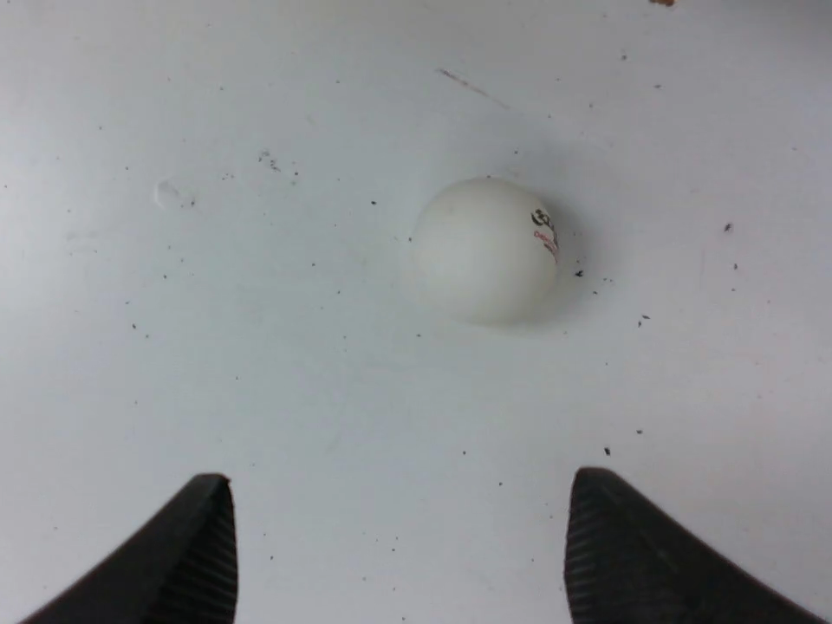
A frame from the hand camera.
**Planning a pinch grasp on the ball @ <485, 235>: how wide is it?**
0.038 meters

